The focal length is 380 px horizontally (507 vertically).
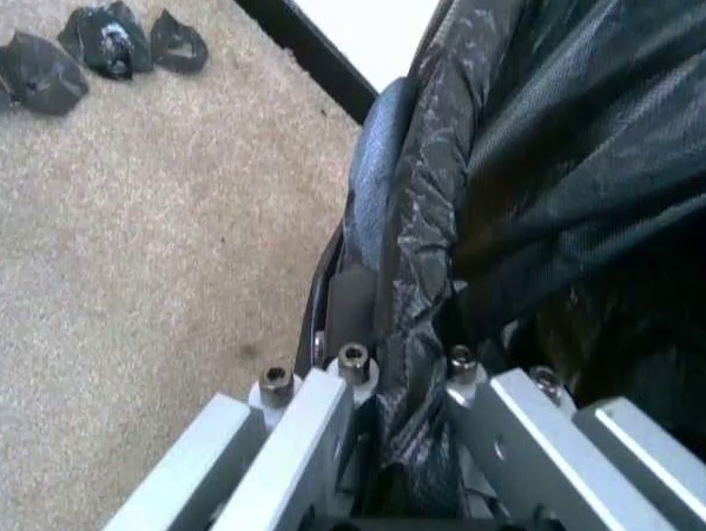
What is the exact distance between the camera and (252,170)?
1.456ft

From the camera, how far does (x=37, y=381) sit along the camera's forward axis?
0.284 metres

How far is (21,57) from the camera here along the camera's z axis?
342 millimetres

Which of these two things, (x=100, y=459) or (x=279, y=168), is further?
(x=279, y=168)

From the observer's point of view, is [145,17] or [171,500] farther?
[145,17]

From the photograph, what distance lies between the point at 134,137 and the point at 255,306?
0.572 ft

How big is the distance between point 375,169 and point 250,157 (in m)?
0.354

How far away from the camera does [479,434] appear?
88 mm

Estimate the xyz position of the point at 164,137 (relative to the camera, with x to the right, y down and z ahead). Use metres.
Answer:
(-0.197, -0.100, 0.396)

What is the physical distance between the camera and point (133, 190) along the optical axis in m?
0.365

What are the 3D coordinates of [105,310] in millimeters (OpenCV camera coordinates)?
(-211, 29, 323)

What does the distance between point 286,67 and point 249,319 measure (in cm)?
27.4

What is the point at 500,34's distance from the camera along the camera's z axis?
113 millimetres

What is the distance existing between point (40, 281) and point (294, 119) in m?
0.303

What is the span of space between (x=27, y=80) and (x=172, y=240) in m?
0.160

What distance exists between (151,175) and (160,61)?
0.363 ft

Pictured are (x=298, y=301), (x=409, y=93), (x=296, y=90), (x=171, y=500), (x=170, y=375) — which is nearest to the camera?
(x=171, y=500)

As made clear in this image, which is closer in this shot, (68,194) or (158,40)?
(68,194)

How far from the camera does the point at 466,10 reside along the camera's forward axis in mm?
114

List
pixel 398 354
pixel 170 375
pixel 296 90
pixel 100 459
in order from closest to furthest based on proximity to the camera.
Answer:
pixel 398 354 → pixel 100 459 → pixel 170 375 → pixel 296 90

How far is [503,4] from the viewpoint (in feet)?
0.372

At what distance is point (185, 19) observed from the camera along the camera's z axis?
0.455 metres

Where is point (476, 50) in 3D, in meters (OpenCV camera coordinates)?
(0.036, -0.047, 0.111)
